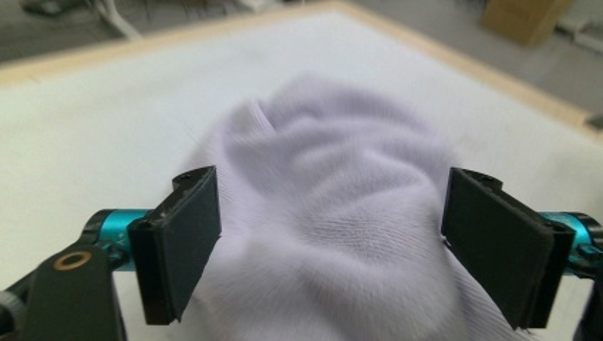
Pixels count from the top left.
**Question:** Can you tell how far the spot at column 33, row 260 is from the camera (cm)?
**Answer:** 16.6 cm

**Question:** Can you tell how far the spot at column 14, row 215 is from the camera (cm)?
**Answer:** 18.3 cm

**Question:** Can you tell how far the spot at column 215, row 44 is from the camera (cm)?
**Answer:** 35.5 cm

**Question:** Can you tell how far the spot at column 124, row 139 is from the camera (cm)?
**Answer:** 23.5 cm

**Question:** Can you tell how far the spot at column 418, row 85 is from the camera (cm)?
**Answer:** 35.3 cm

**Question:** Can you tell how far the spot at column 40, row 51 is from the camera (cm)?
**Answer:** 139.9 cm

